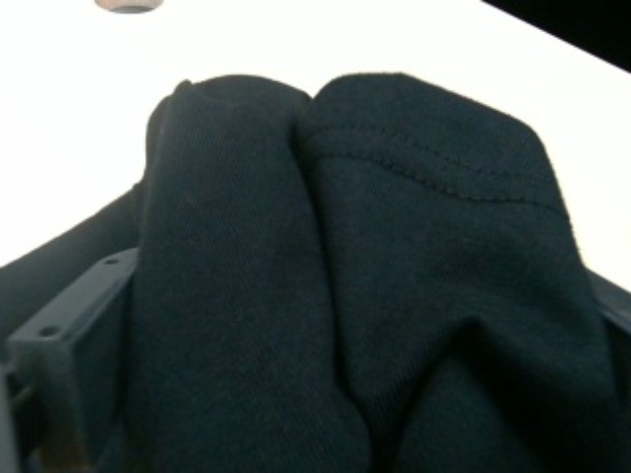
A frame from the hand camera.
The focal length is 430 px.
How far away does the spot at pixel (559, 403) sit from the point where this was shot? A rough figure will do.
approximately 62mm
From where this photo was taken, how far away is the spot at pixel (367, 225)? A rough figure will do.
approximately 73mm
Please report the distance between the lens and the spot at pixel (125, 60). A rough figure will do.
approximately 263mm
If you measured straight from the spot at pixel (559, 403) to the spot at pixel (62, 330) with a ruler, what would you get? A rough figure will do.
approximately 75mm
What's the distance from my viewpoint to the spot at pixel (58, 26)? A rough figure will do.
approximately 276mm
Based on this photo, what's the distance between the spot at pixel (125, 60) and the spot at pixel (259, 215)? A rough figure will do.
approximately 246mm
